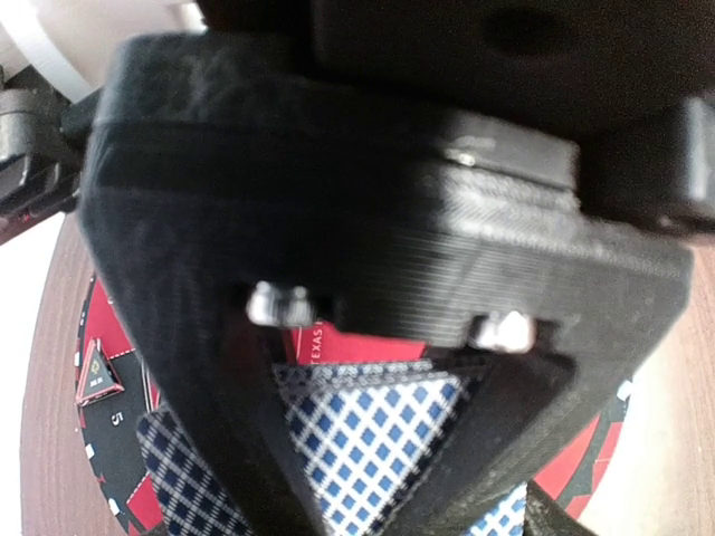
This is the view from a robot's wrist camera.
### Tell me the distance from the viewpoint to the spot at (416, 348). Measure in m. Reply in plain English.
Close to 0.226 meters.

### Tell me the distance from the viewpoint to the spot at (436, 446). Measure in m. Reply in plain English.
Close to 0.064 meters.

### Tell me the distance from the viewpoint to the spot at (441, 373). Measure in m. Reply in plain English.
Close to 0.062 meters.

